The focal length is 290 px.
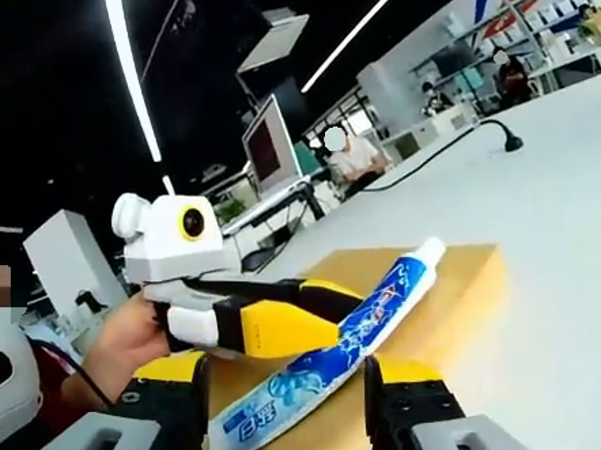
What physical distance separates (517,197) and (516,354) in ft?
0.717

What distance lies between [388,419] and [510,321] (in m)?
0.124

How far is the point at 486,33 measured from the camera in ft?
12.184

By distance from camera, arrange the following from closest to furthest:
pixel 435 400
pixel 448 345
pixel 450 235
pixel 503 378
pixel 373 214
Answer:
pixel 435 400 < pixel 503 378 < pixel 448 345 < pixel 450 235 < pixel 373 214

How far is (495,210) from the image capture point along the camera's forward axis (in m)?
0.268

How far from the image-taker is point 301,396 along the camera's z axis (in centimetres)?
12.3

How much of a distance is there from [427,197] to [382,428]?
0.457 metres

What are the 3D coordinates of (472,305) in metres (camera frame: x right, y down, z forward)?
(0.102, 0.047, 0.144)

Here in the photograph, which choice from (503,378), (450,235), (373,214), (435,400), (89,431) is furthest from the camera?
(373,214)

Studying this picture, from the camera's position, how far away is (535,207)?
0.216m

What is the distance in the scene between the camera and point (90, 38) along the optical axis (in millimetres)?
1776

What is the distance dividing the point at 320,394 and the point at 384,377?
0.175ft

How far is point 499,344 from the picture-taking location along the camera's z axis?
12.3cm

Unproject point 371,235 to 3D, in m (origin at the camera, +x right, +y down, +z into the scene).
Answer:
(0.113, 0.017, 0.447)

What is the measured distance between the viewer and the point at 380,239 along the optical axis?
0.406m

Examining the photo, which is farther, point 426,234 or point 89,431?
point 426,234

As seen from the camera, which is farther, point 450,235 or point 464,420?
point 450,235

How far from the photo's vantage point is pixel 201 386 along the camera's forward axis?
0.081m

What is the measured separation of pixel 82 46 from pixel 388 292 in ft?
10.593

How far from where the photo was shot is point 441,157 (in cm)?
71.5

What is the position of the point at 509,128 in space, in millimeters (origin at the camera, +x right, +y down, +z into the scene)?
(531, -245, 559)
